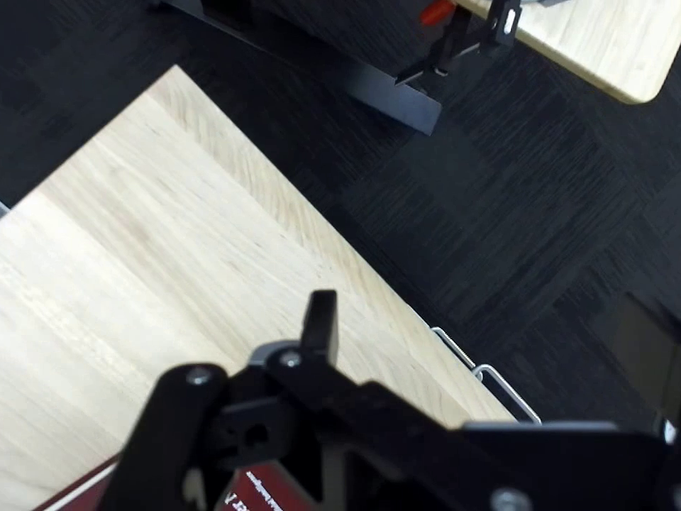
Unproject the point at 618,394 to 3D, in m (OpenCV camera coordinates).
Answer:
(0.789, 0.396, 1.418)

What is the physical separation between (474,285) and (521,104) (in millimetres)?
466

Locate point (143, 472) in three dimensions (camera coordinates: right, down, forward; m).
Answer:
(-0.031, 0.034, 0.085)

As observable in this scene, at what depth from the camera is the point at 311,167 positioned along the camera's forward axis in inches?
46.94

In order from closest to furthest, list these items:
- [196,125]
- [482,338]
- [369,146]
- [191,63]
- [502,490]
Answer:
[502,490], [196,125], [191,63], [369,146], [482,338]

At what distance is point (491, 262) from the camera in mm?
1300

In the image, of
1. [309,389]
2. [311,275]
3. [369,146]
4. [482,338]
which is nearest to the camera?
[309,389]

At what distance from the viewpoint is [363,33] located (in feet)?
3.772

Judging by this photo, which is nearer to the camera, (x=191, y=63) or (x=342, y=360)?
(x=342, y=360)

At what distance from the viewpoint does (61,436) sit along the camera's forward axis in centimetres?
33.9

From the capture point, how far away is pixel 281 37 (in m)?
1.087

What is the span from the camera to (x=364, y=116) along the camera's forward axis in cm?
119.7

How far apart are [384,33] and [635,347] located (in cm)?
114.1

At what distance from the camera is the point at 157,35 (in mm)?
1109

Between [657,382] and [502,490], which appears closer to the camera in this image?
[502,490]

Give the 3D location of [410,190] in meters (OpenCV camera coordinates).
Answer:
(0.169, -0.156, 1.239)

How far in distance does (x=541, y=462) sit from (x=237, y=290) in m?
0.280

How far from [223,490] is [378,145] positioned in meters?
1.151

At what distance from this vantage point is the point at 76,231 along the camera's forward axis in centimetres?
32.5

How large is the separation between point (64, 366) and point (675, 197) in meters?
1.527

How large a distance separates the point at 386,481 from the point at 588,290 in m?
1.439

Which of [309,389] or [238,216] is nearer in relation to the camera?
[309,389]

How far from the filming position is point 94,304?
1.089ft
